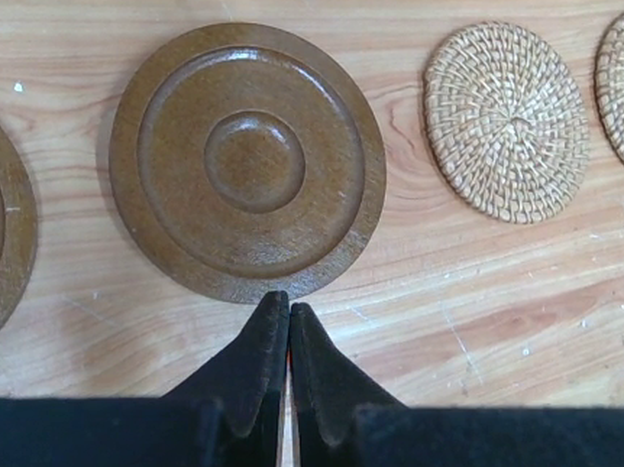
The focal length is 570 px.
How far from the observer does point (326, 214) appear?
226 mm

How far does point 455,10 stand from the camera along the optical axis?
275 mm

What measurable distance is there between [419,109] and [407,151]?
0.021 meters

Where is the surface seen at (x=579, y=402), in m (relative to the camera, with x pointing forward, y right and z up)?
(0.279, 0.131, -0.083)

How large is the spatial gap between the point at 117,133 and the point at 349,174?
0.298 ft

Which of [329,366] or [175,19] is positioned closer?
[329,366]

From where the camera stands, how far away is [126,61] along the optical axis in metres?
0.211

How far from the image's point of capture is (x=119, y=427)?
0.032 meters

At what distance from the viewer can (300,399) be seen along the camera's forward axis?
0.081m

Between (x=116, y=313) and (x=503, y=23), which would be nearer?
(x=116, y=313)

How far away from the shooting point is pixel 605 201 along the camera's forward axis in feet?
0.986

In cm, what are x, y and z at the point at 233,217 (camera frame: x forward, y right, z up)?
(21.2, -3.0, 0.6)

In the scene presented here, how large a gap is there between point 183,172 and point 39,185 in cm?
5.0

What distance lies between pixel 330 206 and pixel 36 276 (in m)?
0.112

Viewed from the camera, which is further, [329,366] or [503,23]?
[503,23]

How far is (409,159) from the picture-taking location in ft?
0.839

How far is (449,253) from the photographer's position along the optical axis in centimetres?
25.8

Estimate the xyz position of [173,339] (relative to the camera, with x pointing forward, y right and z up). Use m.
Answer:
(0.206, -0.051, -0.039)

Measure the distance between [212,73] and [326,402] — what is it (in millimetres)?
164

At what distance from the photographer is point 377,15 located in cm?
25.7

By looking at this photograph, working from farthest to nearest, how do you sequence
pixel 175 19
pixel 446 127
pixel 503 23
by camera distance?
pixel 503 23 > pixel 446 127 > pixel 175 19

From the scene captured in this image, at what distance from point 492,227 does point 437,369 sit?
7.2 cm

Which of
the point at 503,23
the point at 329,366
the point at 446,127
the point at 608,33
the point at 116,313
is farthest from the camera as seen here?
the point at 608,33
